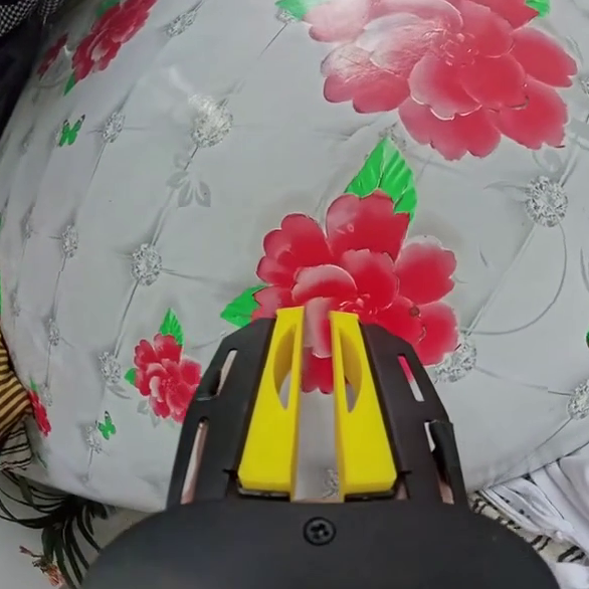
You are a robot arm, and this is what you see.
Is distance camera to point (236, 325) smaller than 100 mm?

Nope

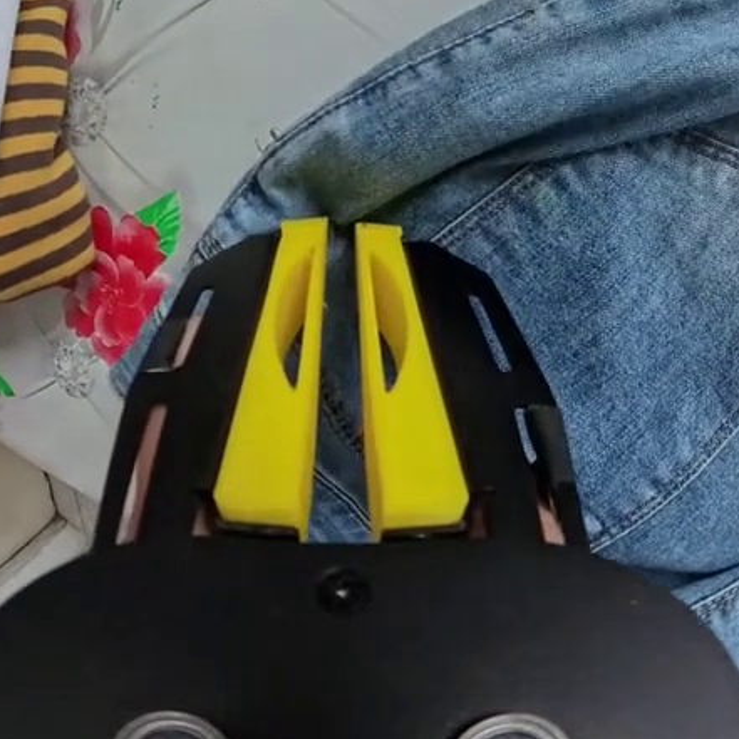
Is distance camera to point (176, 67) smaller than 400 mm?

Yep

